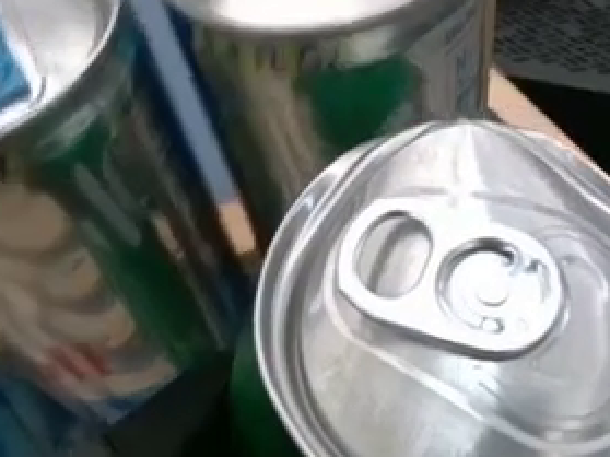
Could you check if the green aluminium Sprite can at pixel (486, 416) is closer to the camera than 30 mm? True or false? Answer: false
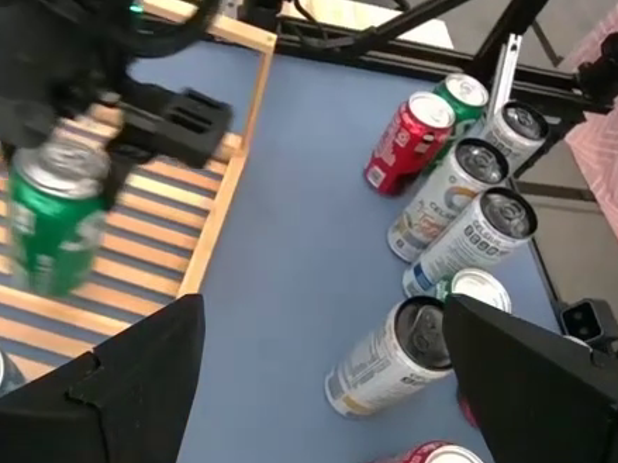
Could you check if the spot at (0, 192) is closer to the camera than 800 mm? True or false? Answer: true
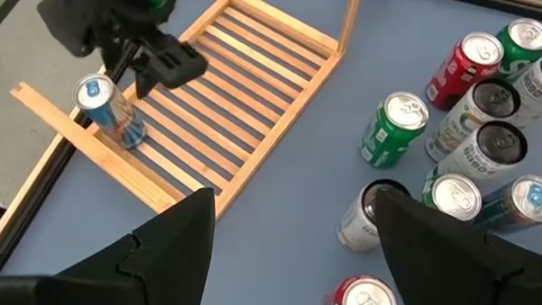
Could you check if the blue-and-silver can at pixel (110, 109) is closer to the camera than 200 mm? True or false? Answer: false
